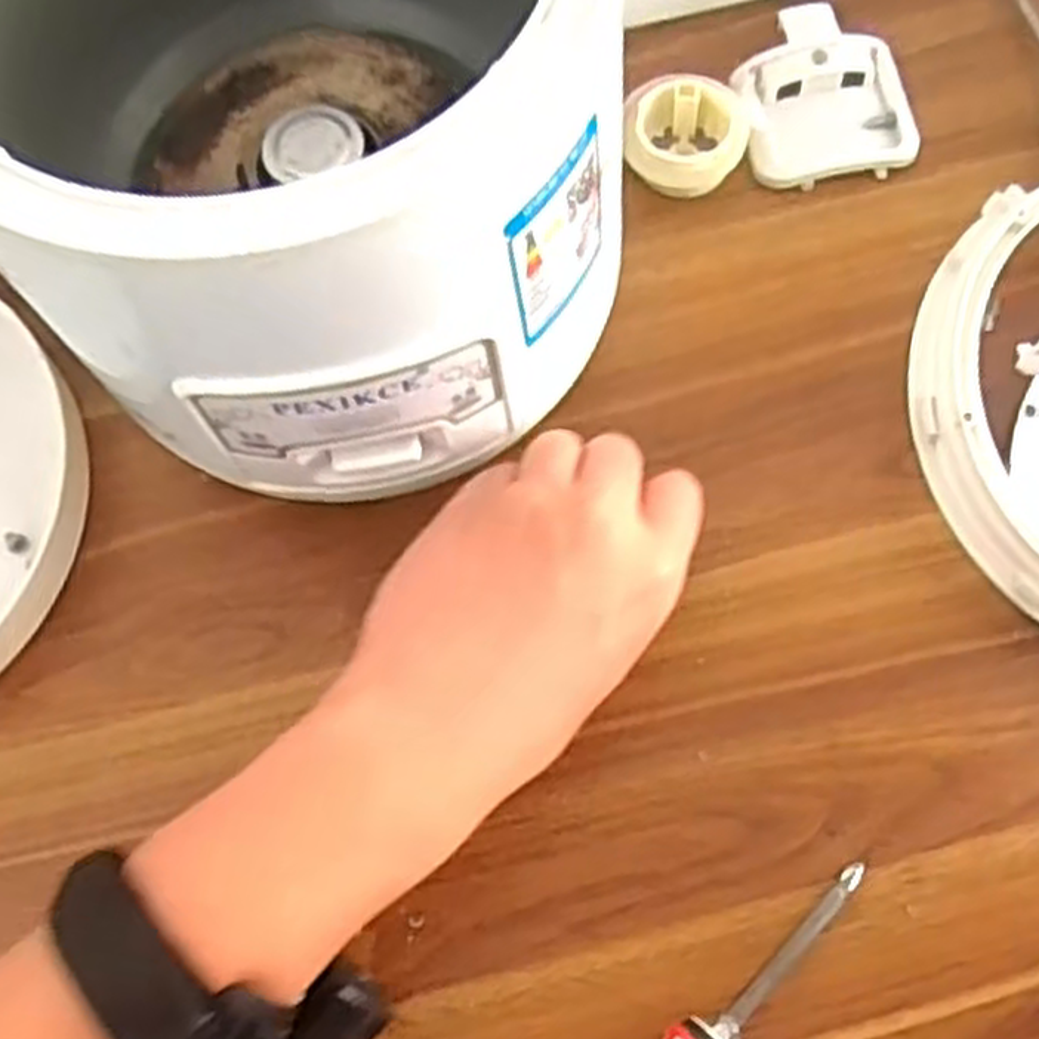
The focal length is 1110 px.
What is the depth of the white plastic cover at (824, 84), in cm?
47.7
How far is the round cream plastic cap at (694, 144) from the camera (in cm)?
46.9
